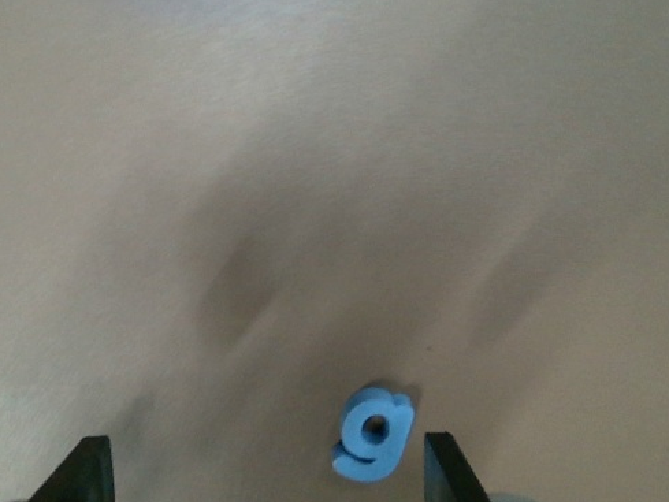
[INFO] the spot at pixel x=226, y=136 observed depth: 7 inches
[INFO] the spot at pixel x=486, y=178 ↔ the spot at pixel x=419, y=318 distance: 2 inches
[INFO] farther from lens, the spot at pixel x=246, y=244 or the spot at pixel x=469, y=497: the spot at pixel x=246, y=244
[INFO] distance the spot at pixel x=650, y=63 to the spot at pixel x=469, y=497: 6 inches
